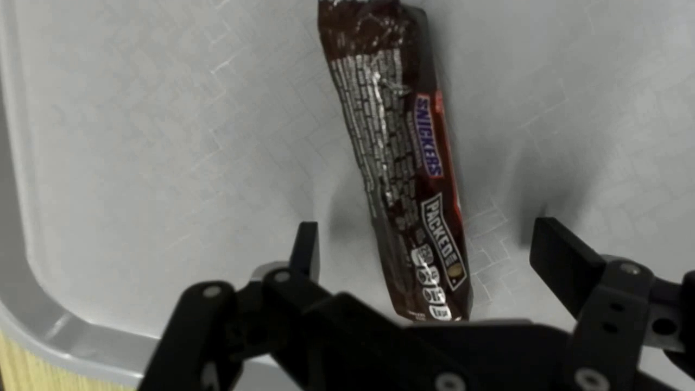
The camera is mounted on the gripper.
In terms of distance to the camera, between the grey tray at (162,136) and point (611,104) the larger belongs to the grey tray at (162,136).
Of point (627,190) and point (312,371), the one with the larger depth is point (627,190).
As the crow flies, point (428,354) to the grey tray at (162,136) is 14.2 centimetres.
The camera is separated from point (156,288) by 19.7 centimetres.
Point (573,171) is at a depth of 15.5 centimetres.
